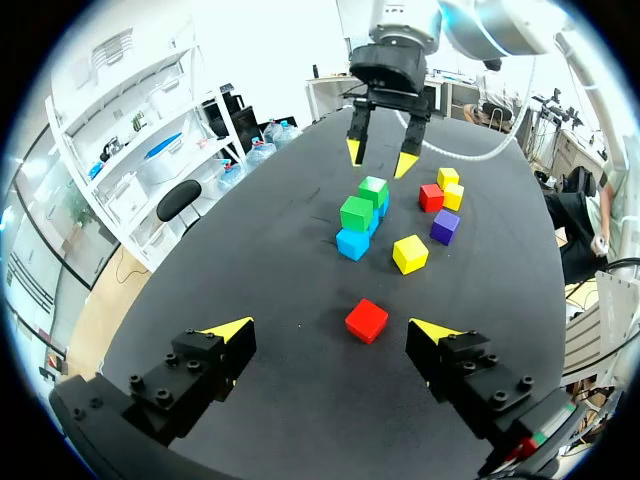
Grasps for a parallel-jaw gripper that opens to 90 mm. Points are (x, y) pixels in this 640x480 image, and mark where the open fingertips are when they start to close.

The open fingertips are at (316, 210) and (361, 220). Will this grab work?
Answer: No

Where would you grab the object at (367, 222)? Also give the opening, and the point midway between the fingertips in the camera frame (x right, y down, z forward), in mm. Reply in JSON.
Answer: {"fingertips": [[336, 224], [375, 235]], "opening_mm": 53, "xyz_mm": [31, -19, 259]}

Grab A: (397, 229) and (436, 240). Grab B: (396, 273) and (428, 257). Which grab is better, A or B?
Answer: B

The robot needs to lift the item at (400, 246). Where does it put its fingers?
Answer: [[395, 238], [426, 281]]

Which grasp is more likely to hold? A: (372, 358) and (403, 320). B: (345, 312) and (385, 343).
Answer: B

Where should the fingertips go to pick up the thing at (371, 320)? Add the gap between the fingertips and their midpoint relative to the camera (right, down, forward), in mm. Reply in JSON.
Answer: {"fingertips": [[347, 311], [387, 340]], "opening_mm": 53, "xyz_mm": [38, 83, 202]}

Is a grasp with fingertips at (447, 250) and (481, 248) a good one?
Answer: No

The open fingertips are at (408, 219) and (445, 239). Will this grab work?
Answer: No

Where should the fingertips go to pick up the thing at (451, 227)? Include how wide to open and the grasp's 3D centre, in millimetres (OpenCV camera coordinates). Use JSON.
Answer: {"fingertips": [[428, 223], [459, 241]], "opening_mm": 52, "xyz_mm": [157, -17, 259]}

